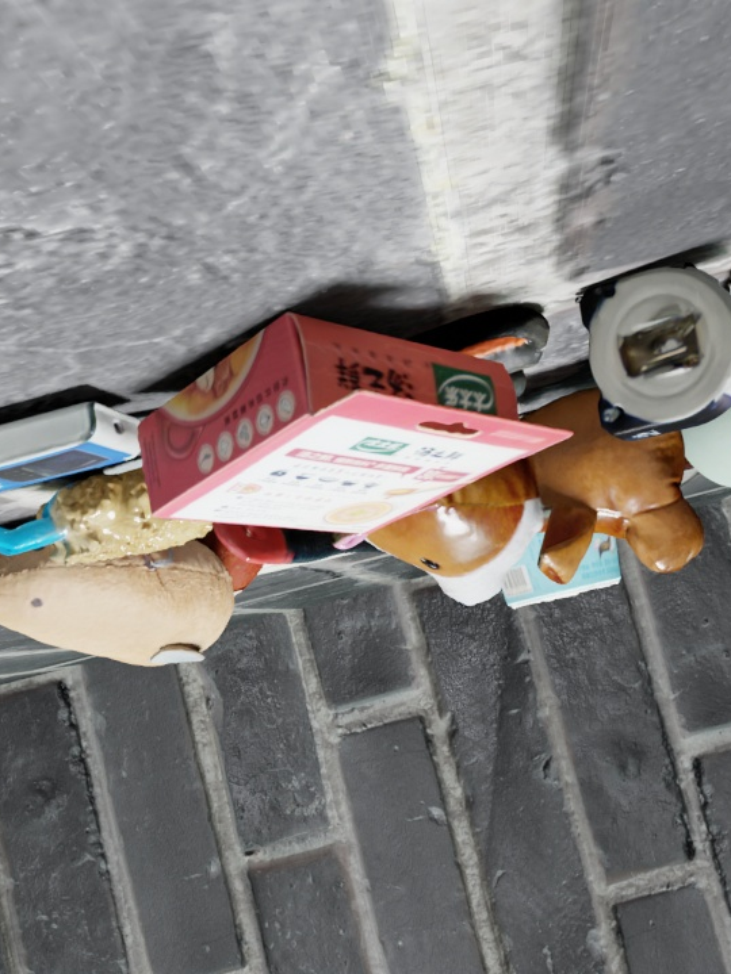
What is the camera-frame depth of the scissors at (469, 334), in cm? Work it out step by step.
Edges: (121, 412), (551, 331)
Real span parallel to the image plane ≈ 20.0 cm
Apparent span = sqrt((551 - 121)^2 + (412 - 331)^2) = 438 px
Focal length ≈ 1240 px
Distance = focal length * real span / apparent span = 1240 * 20.0 / 438 = 56.6 cm
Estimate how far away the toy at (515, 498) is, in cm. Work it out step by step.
Edges: (369, 535), (680, 484)
Real span parallel to the image plane ≈ 17.3 cm
Apparent span = sqrt((680 - 369)^2 + (535 - 484)^2) = 315 px
Distance = focal length * real span / apparent span = 1240 * 17.3 / 315 = 68.1 cm
